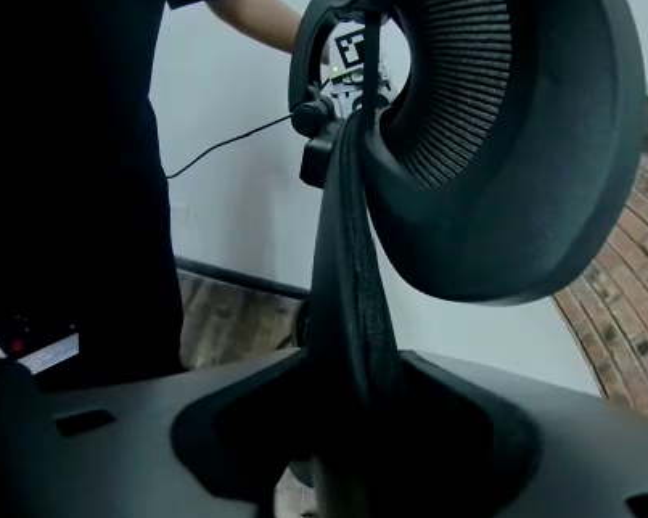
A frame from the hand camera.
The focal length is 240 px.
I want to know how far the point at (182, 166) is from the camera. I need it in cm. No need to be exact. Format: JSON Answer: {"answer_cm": 84}
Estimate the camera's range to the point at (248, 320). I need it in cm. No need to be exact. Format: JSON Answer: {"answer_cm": 113}
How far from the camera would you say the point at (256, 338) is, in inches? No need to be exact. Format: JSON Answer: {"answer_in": 42}
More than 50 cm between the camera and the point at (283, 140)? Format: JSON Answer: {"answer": true}
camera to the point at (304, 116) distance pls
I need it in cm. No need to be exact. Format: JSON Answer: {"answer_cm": 33}
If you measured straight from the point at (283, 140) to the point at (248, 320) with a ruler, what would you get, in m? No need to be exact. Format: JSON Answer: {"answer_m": 0.80}
